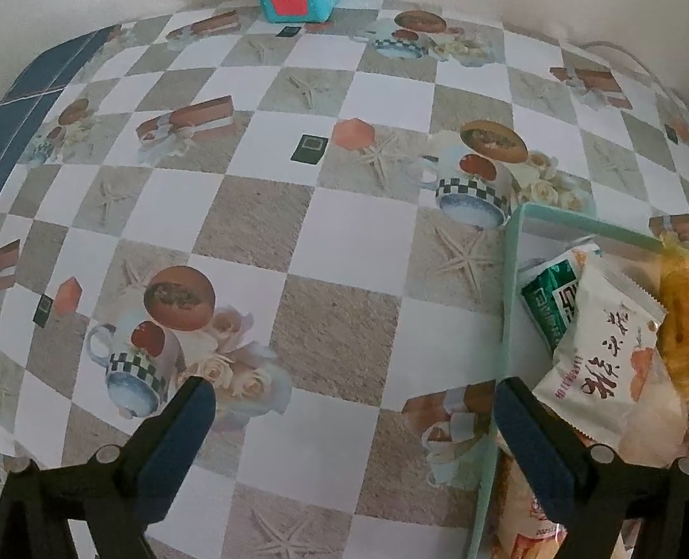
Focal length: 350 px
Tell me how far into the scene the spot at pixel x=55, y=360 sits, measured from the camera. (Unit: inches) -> 7.3 in
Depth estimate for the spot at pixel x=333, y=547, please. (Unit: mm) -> 148 mm
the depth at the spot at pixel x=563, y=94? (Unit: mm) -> 248 mm
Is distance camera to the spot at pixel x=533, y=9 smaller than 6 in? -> no
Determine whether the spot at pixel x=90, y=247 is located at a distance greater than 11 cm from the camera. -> yes
